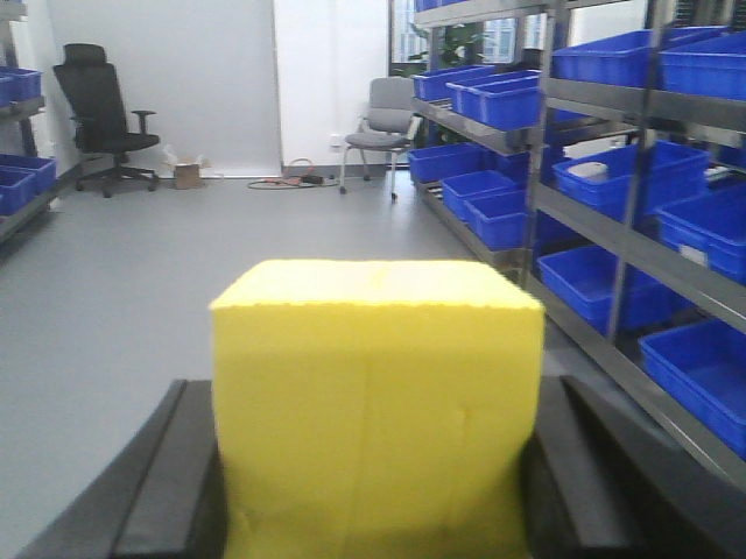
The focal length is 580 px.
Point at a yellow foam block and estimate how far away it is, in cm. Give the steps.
Position in the image: (380, 349)
Edge pixels: (215, 409), (536, 409)
Apparent span = 536 - 215 = 321 px
Real span ~ 4.8 cm
Distance from the camera = focal length * real span / apparent span = 580 * 4.8 / 321 = 8.7 cm
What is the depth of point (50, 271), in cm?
292.6
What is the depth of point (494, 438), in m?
0.087
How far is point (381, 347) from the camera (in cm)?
8.0
